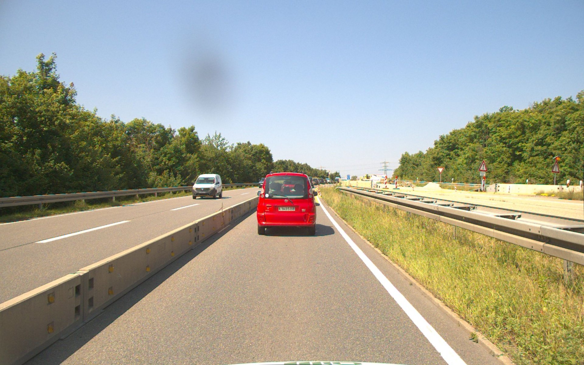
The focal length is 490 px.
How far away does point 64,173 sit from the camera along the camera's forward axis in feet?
89.2

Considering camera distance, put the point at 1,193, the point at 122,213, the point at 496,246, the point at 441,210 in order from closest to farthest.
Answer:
the point at 496,246, the point at 441,210, the point at 1,193, the point at 122,213

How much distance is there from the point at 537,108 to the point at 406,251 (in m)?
64.4

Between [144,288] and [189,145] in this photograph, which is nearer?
[144,288]

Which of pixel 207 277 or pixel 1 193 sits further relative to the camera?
pixel 1 193

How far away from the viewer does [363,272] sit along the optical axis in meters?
8.13

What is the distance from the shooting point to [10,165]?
2211cm

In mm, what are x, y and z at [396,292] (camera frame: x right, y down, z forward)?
(1367, 1474, 6740)

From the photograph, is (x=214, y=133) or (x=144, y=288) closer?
(x=144, y=288)

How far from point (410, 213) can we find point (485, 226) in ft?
19.8

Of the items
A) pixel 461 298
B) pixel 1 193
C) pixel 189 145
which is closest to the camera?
pixel 461 298

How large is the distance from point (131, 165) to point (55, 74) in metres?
15.1

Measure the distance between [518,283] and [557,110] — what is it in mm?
56880

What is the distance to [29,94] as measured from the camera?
25496 millimetres

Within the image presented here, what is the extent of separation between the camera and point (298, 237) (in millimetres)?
12857

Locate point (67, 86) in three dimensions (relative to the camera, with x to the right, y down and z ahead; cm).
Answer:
(-1400, -542, 2992)

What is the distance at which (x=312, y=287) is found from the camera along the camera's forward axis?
709 cm

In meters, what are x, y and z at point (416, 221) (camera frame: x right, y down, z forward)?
(2.86, 0.96, 11.74)

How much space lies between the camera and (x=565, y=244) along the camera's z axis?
5.22m

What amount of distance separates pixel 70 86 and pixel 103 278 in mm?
26852

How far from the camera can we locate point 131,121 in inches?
2088

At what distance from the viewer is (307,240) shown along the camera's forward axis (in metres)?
12.3

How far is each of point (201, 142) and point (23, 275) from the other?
5861cm
